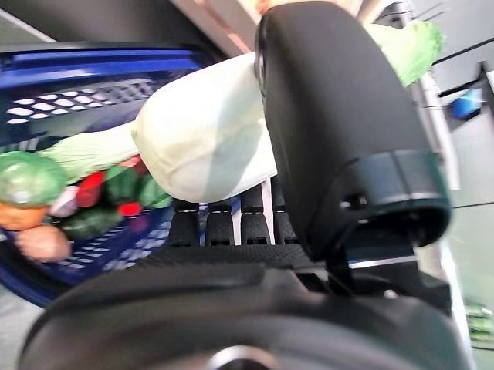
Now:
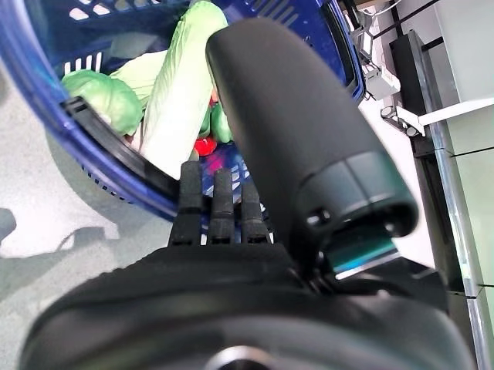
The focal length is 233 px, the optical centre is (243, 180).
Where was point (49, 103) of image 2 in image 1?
out of view
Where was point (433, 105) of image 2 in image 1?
hidden
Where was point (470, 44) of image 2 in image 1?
hidden
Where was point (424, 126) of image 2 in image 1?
hidden
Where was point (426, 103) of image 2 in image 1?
hidden
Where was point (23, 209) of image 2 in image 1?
out of view
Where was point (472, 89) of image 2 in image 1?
hidden
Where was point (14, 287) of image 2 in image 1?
out of view
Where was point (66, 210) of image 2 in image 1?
out of view
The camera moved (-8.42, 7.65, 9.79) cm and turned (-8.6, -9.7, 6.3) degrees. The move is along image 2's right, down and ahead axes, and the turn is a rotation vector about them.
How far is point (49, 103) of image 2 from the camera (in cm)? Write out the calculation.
In image 1: out of view, so can't triangulate
Estimated depth: about 13.6 cm
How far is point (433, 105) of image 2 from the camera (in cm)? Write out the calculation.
In image 1: hidden, so can't triangulate
Estimated depth: about 156.6 cm
